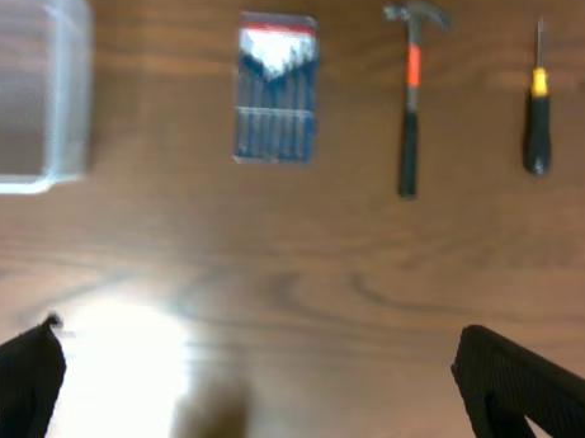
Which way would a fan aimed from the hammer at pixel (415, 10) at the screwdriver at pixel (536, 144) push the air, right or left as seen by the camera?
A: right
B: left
A: right
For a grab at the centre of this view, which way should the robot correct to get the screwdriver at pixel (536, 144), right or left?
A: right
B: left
A: right
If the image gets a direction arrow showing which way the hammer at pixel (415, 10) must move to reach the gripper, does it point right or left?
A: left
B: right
A: left
